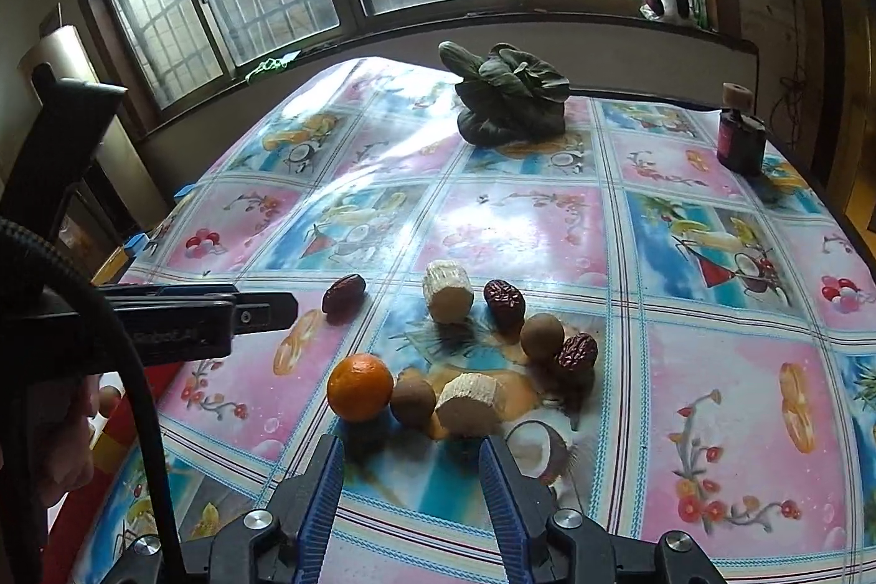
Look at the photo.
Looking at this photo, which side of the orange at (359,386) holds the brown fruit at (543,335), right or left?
right

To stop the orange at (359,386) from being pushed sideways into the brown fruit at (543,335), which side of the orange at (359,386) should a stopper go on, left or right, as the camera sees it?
right

